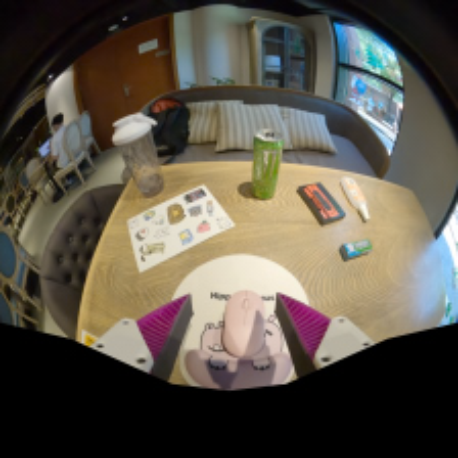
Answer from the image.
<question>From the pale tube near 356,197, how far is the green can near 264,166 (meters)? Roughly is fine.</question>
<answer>0.27 m.</answer>
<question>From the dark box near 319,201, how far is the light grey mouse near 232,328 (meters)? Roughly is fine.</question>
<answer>0.33 m.</answer>
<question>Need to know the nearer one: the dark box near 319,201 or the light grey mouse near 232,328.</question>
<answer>The light grey mouse.</answer>
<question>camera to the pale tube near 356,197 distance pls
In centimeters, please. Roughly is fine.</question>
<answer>38 cm.</answer>
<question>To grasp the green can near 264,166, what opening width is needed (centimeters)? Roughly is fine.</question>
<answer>5 cm.</answer>
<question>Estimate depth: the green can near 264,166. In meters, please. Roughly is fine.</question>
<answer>0.33 m.</answer>
